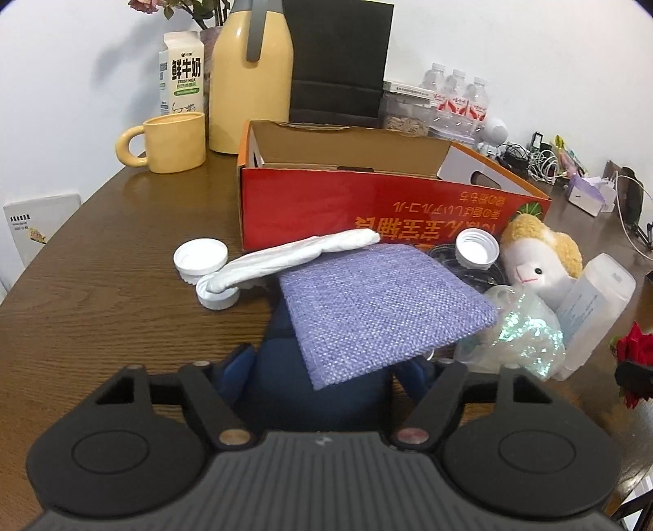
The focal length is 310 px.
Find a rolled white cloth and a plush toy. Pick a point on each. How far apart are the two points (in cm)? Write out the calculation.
Rolled white cloth: pixel (302, 253), depth: about 17.8 cm
Plush toy: pixel (539, 257), depth: about 20.8 cm
Difference across the image: about 19.2 cm
Depth difference = 20.8 - 17.8 = 3.0 cm
Straight-line distance = sqrt(difference across the image^2 + depth difference^2) = sqrt(19.2^2 + 3.0^2) = 19.4 cm
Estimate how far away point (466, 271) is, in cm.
24.4
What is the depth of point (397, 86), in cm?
50.1
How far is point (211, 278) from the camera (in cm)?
18.0
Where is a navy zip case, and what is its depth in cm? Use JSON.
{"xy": [281, 368], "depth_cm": 12.8}
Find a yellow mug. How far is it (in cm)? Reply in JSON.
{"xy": [175, 141], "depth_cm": 35.9}
